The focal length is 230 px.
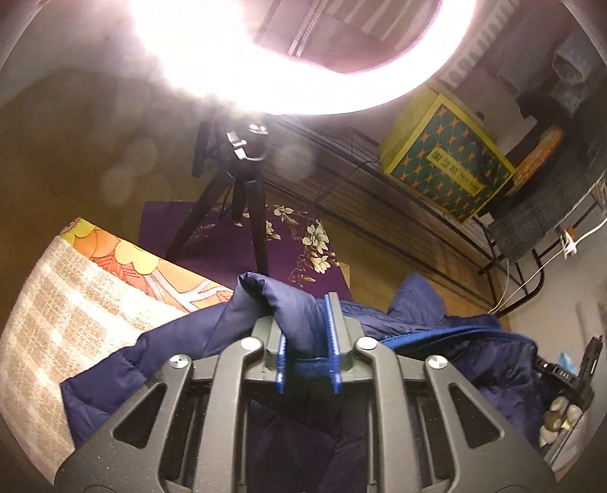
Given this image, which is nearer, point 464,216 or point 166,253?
point 166,253

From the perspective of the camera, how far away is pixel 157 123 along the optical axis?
26.06 inches

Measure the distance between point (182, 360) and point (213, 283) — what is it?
0.340 feet

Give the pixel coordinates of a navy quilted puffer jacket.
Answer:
[436,341]

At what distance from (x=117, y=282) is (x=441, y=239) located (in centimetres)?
122.2

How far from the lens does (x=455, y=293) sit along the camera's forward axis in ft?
2.80

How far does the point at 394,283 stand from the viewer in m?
0.71

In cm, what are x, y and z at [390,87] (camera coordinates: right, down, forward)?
(6.9, -12.6, 15.2)

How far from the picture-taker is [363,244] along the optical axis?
748 mm

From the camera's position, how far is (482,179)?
49.0cm

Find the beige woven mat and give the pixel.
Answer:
(56, 303)

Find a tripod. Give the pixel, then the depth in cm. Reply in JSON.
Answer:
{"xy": [243, 182], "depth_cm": 19.1}

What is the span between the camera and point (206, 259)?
28.7 centimetres

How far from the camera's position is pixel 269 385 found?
0.203 feet

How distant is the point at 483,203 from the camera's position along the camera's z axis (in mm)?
544

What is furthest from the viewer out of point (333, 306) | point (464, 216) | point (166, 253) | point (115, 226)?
point (464, 216)

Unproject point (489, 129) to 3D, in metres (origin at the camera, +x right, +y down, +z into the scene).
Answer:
(0.585, -0.355, 0.504)

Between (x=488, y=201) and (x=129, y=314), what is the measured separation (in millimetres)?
861

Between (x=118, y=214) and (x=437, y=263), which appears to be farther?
(x=437, y=263)

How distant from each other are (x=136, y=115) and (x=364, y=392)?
105.8 centimetres
